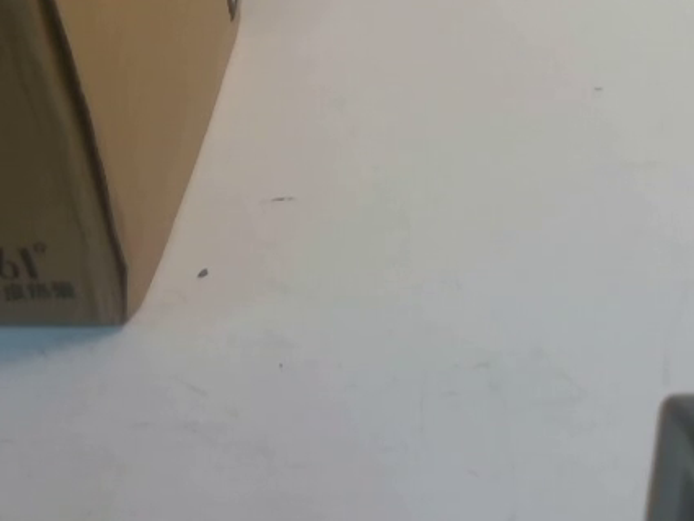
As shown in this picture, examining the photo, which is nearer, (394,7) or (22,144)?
(22,144)

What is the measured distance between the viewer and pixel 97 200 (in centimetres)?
28.6

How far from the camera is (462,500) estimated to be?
0.861 ft

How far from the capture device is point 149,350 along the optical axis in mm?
309

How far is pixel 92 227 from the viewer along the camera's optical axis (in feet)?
0.955

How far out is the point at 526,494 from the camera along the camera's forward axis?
0.863 feet

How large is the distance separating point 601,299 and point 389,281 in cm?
6.9

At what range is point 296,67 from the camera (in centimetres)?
43.5

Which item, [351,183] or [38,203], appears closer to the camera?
[38,203]

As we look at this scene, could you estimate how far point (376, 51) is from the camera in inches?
17.46

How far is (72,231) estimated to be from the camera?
0.953 ft

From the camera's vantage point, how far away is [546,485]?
10.42 inches

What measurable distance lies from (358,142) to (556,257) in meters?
0.098

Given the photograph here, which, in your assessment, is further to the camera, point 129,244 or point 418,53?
point 418,53

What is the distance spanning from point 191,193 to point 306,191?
0.141ft

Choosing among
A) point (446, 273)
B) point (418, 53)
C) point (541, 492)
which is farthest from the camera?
point (418, 53)

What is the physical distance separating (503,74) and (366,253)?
0.425 feet

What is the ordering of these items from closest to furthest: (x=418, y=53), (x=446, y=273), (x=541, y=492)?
(x=541, y=492) < (x=446, y=273) < (x=418, y=53)

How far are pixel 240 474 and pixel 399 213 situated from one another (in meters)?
0.123

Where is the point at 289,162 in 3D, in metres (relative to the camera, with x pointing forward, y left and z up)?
(0.381, 0.022, 0.038)

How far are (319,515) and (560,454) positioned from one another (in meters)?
0.069

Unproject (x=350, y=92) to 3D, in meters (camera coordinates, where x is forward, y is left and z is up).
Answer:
(0.418, -0.001, 0.071)

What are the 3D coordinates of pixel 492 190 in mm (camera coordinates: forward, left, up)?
(363, -54, 26)
